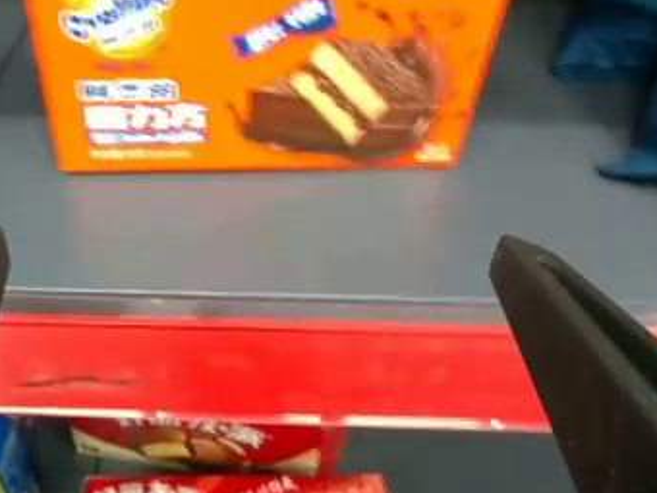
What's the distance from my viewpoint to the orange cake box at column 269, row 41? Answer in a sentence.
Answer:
The orange cake box at column 269, row 41 has a depth from the camera of 24.0 centimeters.
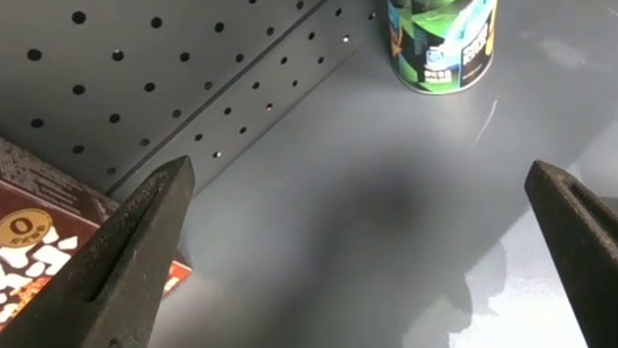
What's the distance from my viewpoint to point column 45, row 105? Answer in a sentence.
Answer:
Point column 45, row 105 has a depth from the camera of 20.5 centimeters.
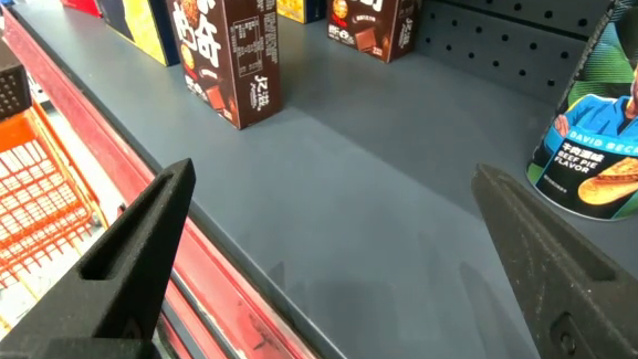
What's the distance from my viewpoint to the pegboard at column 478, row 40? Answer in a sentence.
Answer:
The pegboard at column 478, row 40 has a depth from the camera of 40.2 centimeters.
